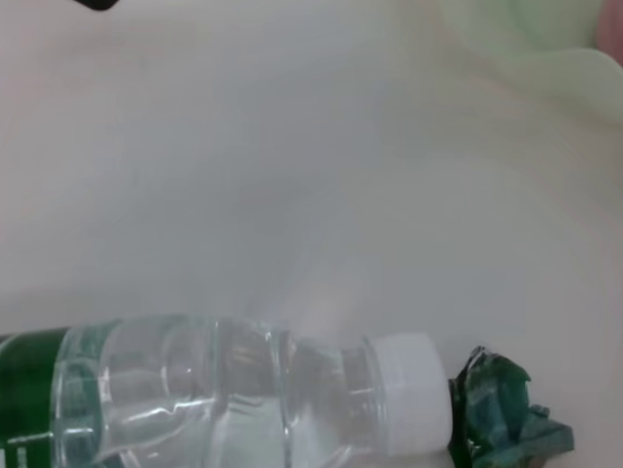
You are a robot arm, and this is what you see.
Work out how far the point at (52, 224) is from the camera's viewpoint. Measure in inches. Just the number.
9.5
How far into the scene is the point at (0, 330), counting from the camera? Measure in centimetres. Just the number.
22.3
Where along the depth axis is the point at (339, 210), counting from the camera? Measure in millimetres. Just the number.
246
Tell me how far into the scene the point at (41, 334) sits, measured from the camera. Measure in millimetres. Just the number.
176
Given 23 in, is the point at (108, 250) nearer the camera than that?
yes
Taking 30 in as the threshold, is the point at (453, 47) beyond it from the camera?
no
